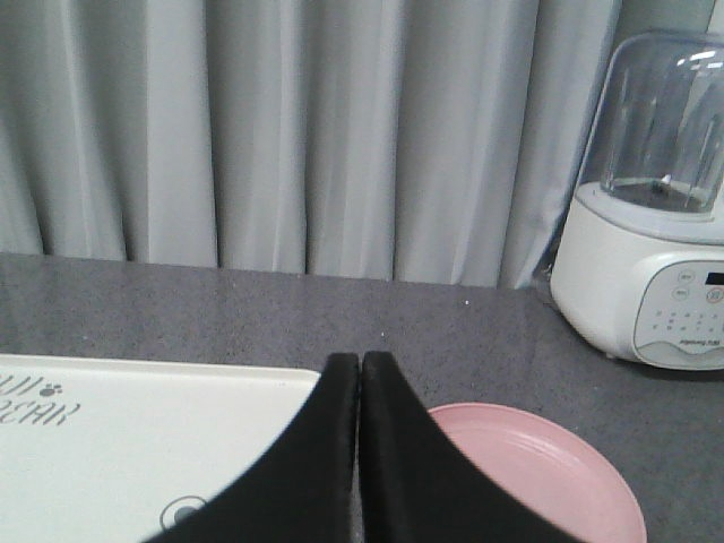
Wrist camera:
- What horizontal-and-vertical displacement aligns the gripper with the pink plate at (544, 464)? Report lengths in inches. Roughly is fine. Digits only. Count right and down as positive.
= [6, 11]
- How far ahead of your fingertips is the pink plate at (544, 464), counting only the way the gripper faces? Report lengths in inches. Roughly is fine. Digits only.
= 11
